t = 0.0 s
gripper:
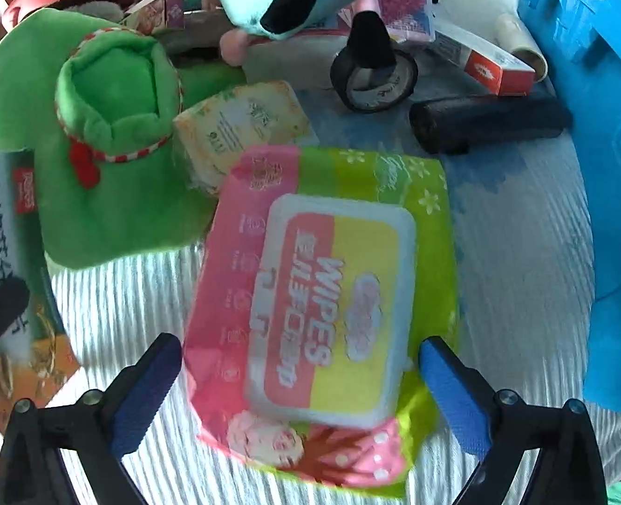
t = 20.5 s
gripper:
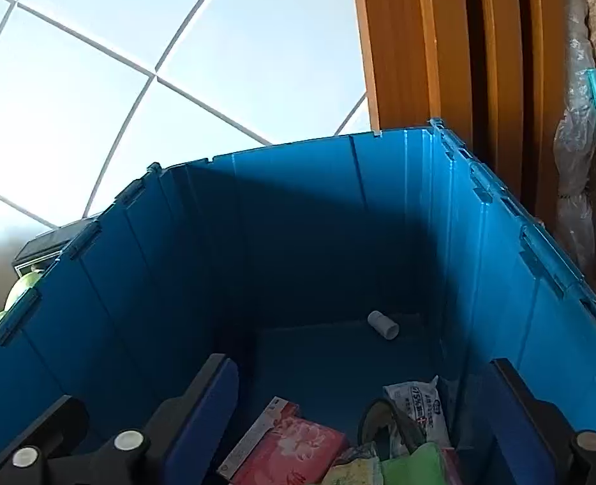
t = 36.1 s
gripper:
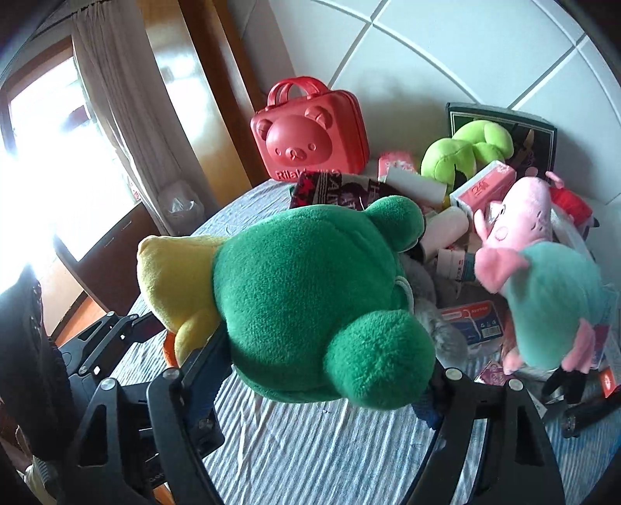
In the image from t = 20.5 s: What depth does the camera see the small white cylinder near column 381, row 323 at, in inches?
22.1 in
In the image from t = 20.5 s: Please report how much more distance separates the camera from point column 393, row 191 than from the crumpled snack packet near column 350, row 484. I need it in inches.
9.1 in
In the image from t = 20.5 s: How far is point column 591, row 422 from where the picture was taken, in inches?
4.8 in
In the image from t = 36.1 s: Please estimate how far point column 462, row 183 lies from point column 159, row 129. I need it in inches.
64.8 in
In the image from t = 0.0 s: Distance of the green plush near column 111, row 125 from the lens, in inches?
4.8 in
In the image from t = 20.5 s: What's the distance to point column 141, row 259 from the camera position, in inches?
17.1 in
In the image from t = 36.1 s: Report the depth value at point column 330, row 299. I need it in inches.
3.1 in
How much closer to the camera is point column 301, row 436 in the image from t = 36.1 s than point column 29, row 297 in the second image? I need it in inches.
2.6 in
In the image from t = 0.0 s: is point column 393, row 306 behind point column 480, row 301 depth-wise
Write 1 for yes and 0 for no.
0
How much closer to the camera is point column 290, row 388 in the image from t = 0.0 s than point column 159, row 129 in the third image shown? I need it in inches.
40.6 in
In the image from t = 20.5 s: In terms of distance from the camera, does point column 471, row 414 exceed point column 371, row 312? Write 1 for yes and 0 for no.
0
